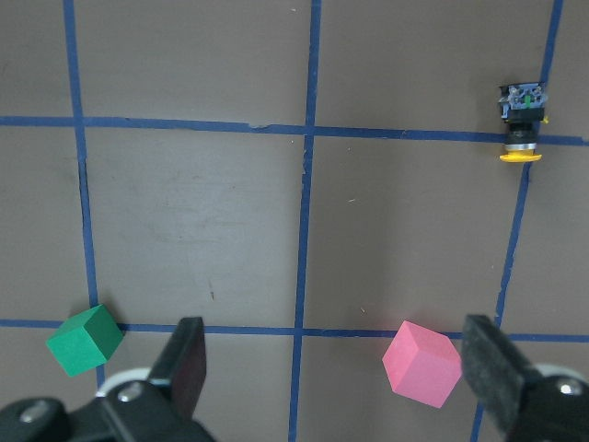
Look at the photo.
Q1. Measure the sideways offset of the green cube near x=86, y=340 from the jaws.
A: right by 24.5 cm
B: left by 24.5 cm
A1. B: left by 24.5 cm

Q2. how much distance between gripper fingers and the pink cube near x=421, y=359
A: 16.2 cm
B: 33.4 cm
A2. B: 33.4 cm

Q3. How much more must the gripper move forward for its fingers to be level with the green cube near x=86, y=340?
A: 7.4 cm
B: 50.0 cm
C: 26.5 cm
D: 14.0 cm
A3. C: 26.5 cm

